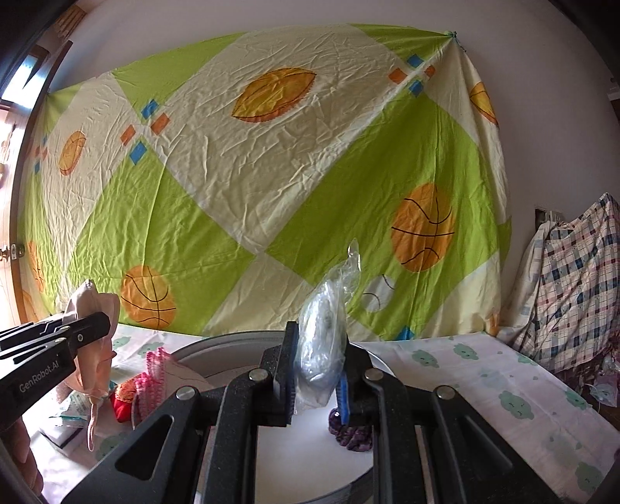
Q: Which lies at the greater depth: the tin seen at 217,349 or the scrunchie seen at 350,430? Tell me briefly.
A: The tin.
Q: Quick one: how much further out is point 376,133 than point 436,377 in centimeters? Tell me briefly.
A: 6.0 centimetres, approximately.
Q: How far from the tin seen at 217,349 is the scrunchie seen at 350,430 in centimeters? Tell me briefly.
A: Roughly 21.1 centimetres in a straight line.
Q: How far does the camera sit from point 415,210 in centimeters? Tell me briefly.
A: I'd say 39.4 centimetres.
